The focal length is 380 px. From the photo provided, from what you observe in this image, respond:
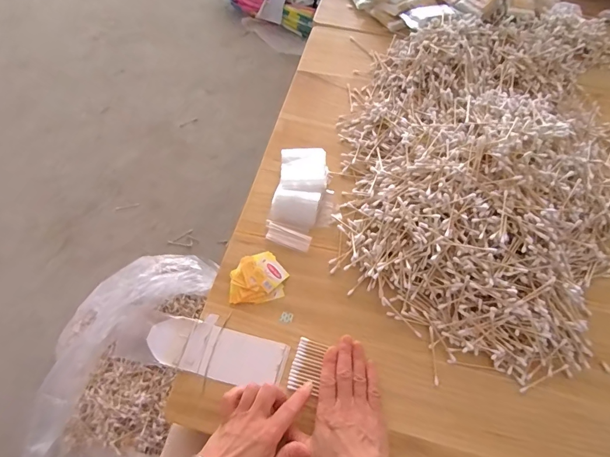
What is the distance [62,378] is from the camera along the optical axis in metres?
0.76

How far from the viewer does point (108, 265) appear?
1.03m

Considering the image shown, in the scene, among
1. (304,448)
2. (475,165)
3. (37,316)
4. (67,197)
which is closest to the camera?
(304,448)

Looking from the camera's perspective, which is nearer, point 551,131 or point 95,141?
point 551,131

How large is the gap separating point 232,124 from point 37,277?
721mm

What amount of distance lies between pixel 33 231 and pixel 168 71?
0.70m

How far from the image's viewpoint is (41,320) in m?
1.03

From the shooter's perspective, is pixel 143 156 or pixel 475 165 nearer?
pixel 475 165

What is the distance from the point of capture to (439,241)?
1.549 ft

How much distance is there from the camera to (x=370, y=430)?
40.3cm

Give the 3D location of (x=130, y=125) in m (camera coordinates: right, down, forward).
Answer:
(-0.600, -0.355, 1.297)

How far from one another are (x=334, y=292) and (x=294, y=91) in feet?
1.22

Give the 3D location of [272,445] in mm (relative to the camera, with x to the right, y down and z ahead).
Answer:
(-33, 222, 386)

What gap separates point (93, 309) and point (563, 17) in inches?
44.14

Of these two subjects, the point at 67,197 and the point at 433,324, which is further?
the point at 67,197

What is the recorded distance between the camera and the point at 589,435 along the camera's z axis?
0.40 metres

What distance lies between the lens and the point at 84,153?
4.361ft

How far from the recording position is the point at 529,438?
414 millimetres

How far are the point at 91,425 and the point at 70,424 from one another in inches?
1.60

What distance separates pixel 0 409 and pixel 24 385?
90 mm

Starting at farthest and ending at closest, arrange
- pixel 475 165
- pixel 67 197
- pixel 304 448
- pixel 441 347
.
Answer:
1. pixel 67 197
2. pixel 475 165
3. pixel 441 347
4. pixel 304 448

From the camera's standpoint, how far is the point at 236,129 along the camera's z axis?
123.3 cm

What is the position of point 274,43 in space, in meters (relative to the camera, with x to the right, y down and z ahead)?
(-0.115, -0.710, 1.443)
